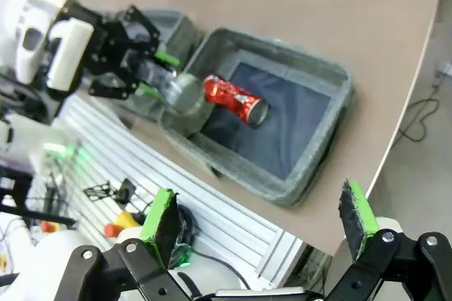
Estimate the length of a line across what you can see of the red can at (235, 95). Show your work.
Real span ≈ 4.3 cm
Endpoints: (229, 109), (240, 87)
Span in pixels = sqrt((240 - 229)^2 + (109 - 87)^2) = 25 px
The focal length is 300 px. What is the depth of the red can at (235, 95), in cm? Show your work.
Depth = focal length * real span / span in pixels = 300 * 4.3 / 25 = 51.6 cm
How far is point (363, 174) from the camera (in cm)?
44.0
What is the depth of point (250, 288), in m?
0.57
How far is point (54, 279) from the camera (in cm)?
28.8
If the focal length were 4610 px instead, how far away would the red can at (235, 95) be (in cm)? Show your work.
Depth = focal length * real span / span in pixels = 4610 * 4.3 / 25 = 792.9 cm
